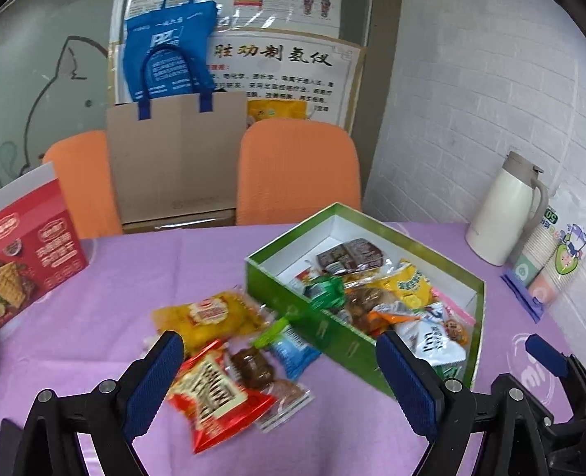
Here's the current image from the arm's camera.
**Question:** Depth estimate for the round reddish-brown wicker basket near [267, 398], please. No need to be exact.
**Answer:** not in frame

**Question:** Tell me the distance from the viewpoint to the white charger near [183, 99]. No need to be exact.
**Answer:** not in the image

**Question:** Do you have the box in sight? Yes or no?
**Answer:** yes

